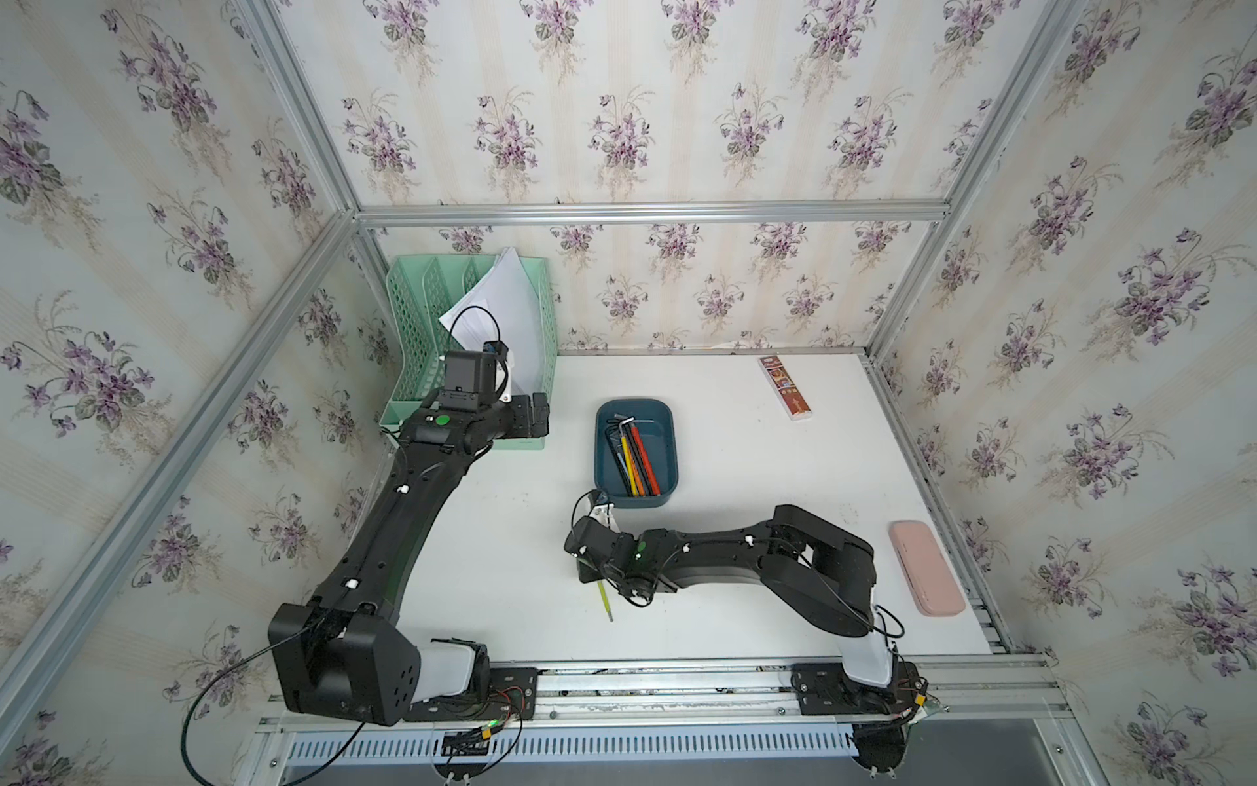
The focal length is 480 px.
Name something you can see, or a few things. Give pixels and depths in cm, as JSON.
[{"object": "large black hex key", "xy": [613, 435], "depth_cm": 106.4}, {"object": "green plastic desk organizer", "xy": [422, 289], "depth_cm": 99.9}, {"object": "white paper stack", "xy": [503, 304], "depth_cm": 94.9}, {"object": "aluminium mounting rail", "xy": [575, 692], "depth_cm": 75.9}]
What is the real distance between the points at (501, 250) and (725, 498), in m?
0.702
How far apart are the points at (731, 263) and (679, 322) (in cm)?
19.9
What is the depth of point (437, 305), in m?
1.057
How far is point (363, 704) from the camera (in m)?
0.409
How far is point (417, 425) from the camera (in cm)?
54.2
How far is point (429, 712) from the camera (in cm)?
73.8
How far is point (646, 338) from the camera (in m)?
1.250
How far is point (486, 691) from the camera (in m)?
0.688
